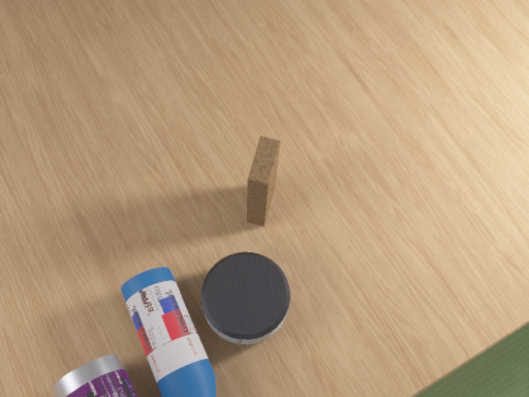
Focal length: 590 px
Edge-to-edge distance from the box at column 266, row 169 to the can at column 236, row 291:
4.0 cm
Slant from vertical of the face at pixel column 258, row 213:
0 deg
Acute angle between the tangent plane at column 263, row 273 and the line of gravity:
90 deg
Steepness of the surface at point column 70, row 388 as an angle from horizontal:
23 deg
